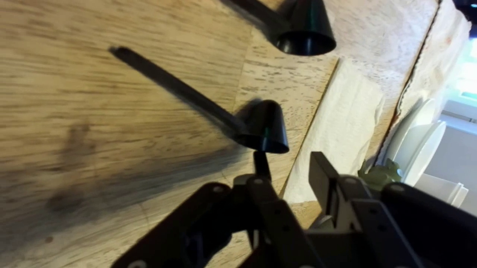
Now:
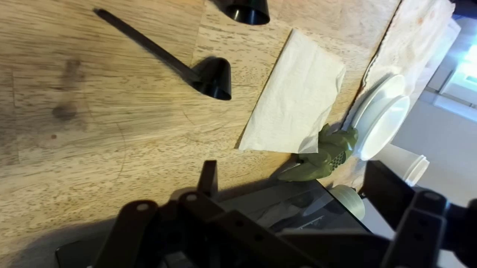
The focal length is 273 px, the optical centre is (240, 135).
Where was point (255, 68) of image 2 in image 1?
[300, 108]
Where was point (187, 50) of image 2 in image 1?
[229, 94]
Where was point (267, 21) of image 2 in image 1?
[331, 48]
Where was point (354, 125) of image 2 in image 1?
[393, 159]
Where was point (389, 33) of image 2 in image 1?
[422, 56]
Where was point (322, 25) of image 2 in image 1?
[366, 51]
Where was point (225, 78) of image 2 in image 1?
[278, 126]
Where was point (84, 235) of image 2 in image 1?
out of view
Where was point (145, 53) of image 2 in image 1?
[178, 103]
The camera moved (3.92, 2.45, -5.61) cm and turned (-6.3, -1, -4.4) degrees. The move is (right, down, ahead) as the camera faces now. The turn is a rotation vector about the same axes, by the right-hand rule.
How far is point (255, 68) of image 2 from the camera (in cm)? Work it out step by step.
In image 1: (300, 108)
Lens distortion: small
Without the rotation = (300, 108) rotated by (6.3, 1, 4.4) degrees = (309, 82)
Shift in x = 309 - 255 = 54 px
Pixels from centre = 309 - 240 = 69 px
Depth = (focal length * move right - pixels from centre * move ahead) / shift = (273 * 3.92 - 69 * (-5.61)) / 54 = (1070.16 - (-387.09)) / 54 = 1457.25 / 54 = 27.0 cm
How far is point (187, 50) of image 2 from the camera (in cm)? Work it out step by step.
In image 1: (229, 94)
Lens distortion: small
Without the rotation = (229, 94) rotated by (6.3, 1, 4.4) degrees = (238, 62)
Shift in x = 238 - 187 = 51 px
Pixels from centre = 238 - 240 = -2 px
Depth = (focal length * move right - pixels from centre * move ahead) / shift = (273 * 3.92 - (-2) * (-5.61)) / 51 = (1070.16 - 11.22) / 51 = 1058.94 / 51 = 20.8 cm
